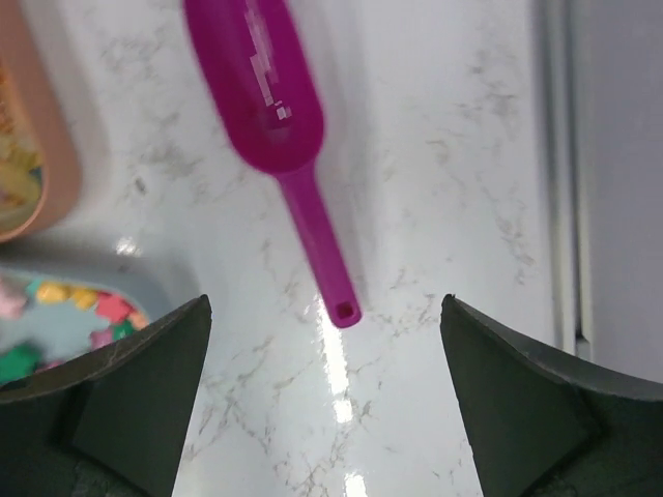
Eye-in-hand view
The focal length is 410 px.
Input: Which of the magenta scoop @ 280,114 or the surface at 396,234 is the shorter distance from the camera?
Output: The magenta scoop @ 280,114
Input: how far away is the surface at 447,25 from the camera in this shot
Output: ~27.4 centimetres
Input: Quick one: depth of the surface at 54,377?
Output: ~7.9 centimetres
